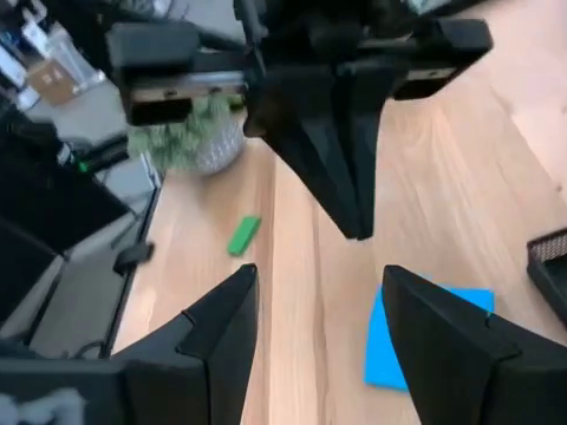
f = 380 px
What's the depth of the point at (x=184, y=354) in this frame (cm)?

The photo places the point at (x=184, y=354) at a depth of 5.8 centimeters.

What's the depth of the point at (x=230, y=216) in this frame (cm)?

The photo places the point at (x=230, y=216) at a depth of 43.3 centimeters.

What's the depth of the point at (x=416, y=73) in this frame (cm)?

The photo places the point at (x=416, y=73) at a depth of 21.0 centimeters.

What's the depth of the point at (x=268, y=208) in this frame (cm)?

The photo places the point at (x=268, y=208) at a depth of 41.3 centimeters.

